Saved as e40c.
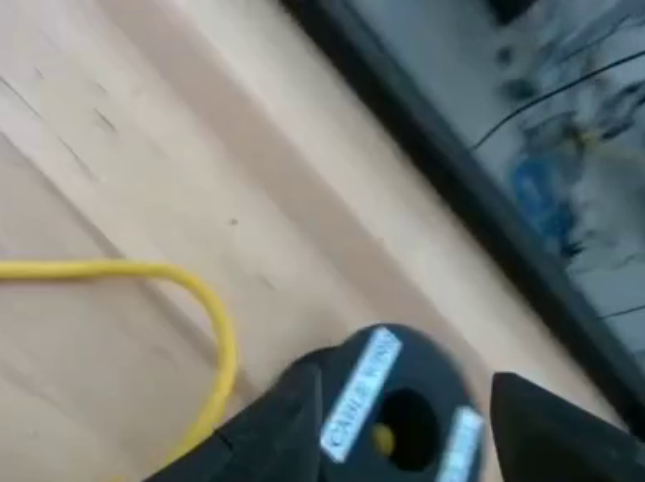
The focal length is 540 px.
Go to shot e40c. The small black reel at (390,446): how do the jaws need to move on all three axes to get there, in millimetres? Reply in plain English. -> 1 mm left, 47 mm down and 46 mm forward from the fingertips.
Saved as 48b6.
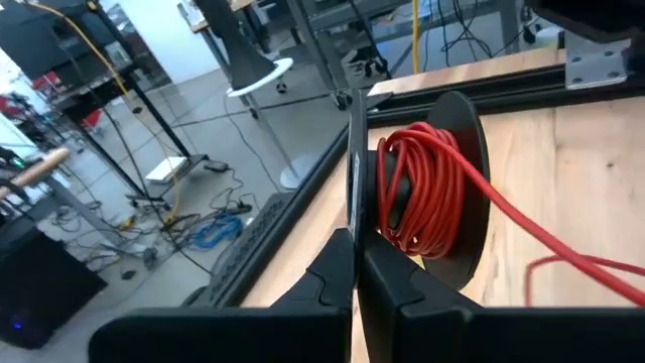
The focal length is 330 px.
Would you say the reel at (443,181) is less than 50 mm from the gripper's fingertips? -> yes
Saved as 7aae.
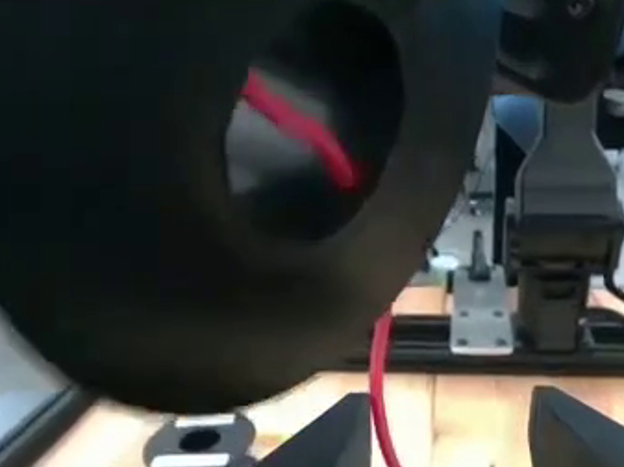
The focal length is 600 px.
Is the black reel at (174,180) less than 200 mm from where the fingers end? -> yes
